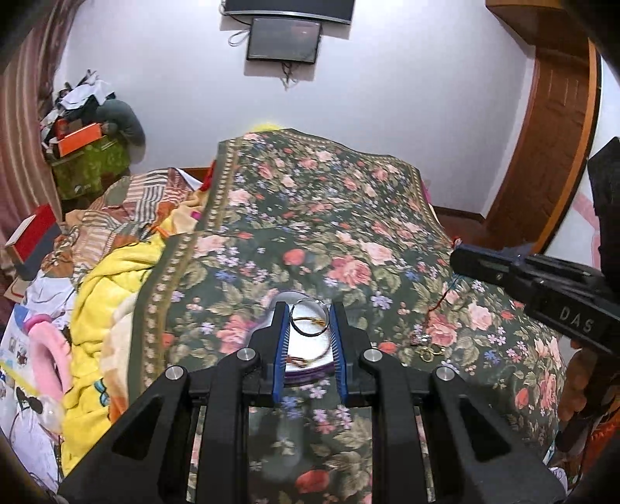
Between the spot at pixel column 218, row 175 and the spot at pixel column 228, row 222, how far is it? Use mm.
179 mm.
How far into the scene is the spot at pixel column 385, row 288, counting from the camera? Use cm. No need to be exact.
29 cm.
